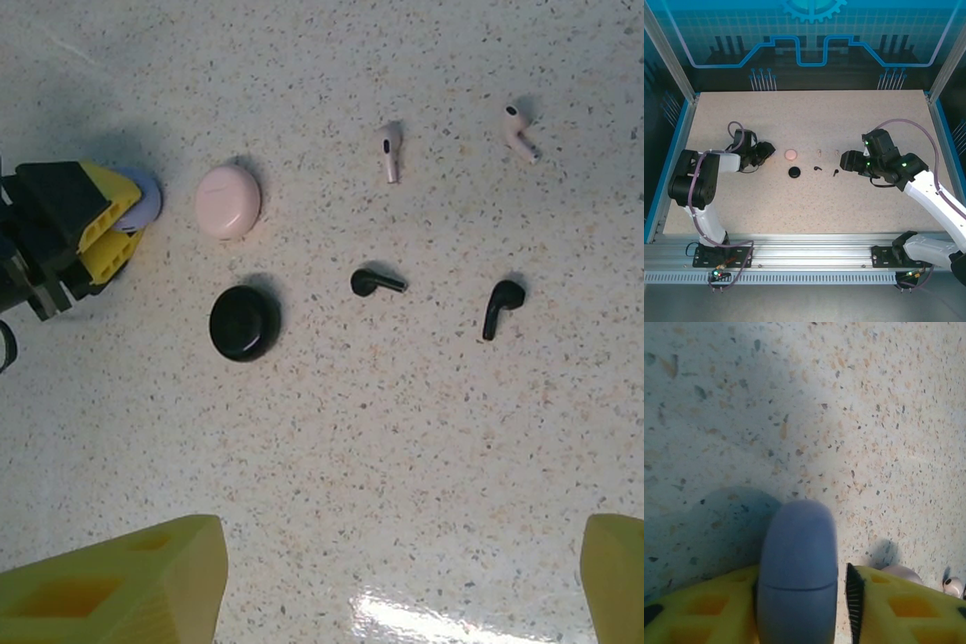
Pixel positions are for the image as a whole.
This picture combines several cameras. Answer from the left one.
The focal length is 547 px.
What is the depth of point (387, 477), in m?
0.306
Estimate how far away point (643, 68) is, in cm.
26.0
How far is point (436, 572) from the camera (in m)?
0.289
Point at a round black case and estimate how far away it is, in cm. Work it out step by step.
Position in the image: (244, 322)
Edge pixels: (244, 285), (244, 360)
Span in pixels = 360 − 285 = 75 px
True span ≈ 4.7 cm
Distance = focal length × true span ÷ span in pixels = 547 × 4.7 ÷ 75 = 34.3 cm
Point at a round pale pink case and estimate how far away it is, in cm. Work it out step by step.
Position in the image: (230, 200)
Edge pixels: (228, 164), (228, 238)
Span in pixels = 238 − 164 = 74 px
True span ≈ 4.8 cm
Distance = focal length × true span ÷ span in pixels = 547 × 4.8 ÷ 74 = 35.5 cm
